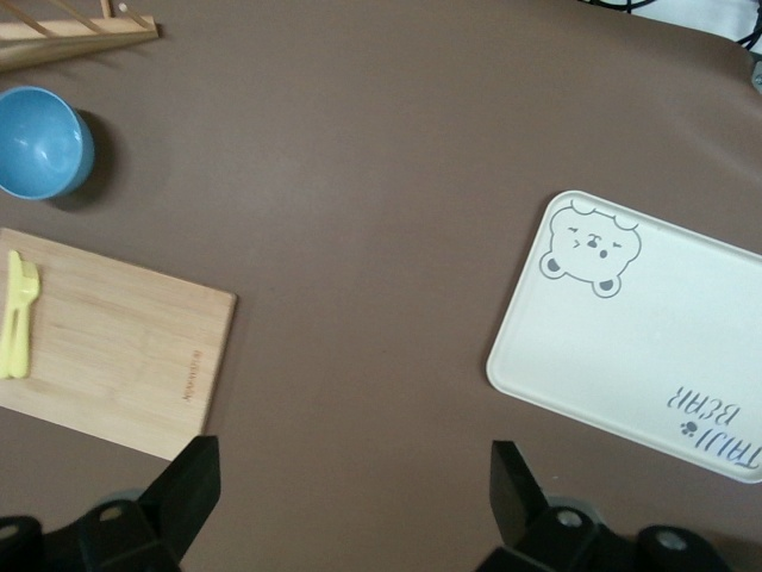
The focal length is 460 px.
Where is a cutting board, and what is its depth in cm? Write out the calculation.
Position in the image: (127, 339)
Opposite edges: (73, 427), (121, 263)
Size in the image = √((121 - 73)² + (427 - 263)²) = 171 px
True size ≈ 23.5 cm
Depth = focal length × true size / size in the image = 460 × 23.5 / 171 = 63.2 cm
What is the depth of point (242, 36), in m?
0.589
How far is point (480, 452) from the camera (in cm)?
59.8
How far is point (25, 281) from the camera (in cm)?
60.6
